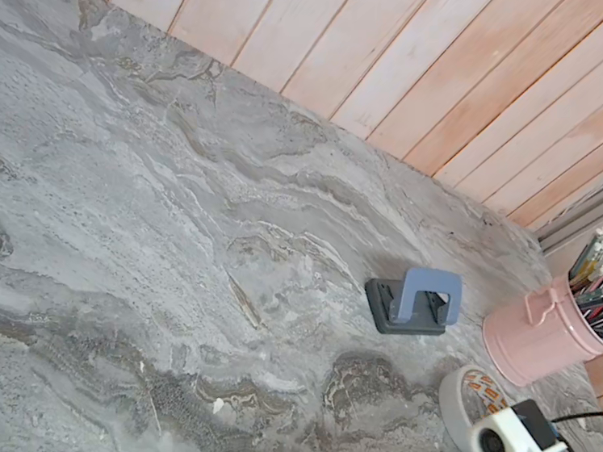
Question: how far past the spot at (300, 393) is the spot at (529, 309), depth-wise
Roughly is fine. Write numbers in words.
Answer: seventeen centimetres

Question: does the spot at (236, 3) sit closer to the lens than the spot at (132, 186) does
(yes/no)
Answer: no

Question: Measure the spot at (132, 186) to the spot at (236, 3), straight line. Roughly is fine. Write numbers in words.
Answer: twenty-three centimetres

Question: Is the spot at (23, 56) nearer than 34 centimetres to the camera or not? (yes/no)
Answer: no

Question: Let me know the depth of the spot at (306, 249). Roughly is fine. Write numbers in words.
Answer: fifty-three centimetres

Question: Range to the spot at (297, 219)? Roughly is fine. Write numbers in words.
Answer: fifty-five centimetres

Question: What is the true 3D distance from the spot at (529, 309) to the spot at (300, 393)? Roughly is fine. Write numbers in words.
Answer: thirty-one centimetres

